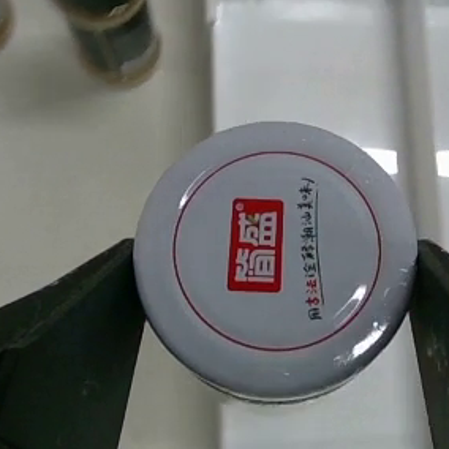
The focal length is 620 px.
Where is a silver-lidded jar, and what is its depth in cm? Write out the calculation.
Position in the image: (274, 226)
Opposite edges: (177, 358), (374, 161)
Span in the image = sqrt((374 - 177)^2 + (358 - 161)^2) = 279 px
Real span: about 6.1 cm
Distance from the camera = focal length * real span / span in the image = 620 * 6.1 / 279 = 13.6 cm
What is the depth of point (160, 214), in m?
0.136
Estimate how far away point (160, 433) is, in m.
0.278
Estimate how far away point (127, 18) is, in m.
0.243
